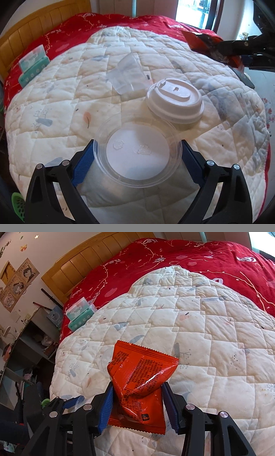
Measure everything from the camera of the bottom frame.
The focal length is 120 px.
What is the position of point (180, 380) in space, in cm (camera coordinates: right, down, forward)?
(7.3, 6.2, 18.9)

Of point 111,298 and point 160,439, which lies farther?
point 111,298

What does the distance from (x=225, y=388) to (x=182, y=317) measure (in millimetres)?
197

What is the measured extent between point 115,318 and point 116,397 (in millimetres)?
335

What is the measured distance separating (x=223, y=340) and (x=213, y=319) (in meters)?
0.06

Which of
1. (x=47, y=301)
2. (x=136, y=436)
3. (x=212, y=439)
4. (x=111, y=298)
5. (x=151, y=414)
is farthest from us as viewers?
(x=47, y=301)

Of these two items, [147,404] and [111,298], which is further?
[111,298]

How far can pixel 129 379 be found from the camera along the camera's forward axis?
0.11 meters

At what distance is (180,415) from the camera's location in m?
0.07

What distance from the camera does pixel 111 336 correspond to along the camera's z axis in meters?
0.36

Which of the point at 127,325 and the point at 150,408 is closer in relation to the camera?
the point at 150,408

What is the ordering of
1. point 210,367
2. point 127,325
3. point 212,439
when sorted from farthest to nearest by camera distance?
point 127,325 → point 210,367 → point 212,439

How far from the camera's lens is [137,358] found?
0.434ft

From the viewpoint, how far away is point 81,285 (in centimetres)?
121.0

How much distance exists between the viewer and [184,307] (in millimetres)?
307

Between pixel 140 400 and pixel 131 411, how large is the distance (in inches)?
0.54

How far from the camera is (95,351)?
0.35m

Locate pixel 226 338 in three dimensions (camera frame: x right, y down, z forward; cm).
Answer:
(18.3, -1.5, 19.7)

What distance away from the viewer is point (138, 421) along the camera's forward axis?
0.299ft

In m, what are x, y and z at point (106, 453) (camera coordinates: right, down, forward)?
(-0.059, 0.201, 0.146)

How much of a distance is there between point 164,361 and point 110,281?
3.020 ft

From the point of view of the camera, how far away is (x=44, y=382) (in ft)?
4.72

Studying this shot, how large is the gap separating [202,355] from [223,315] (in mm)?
134
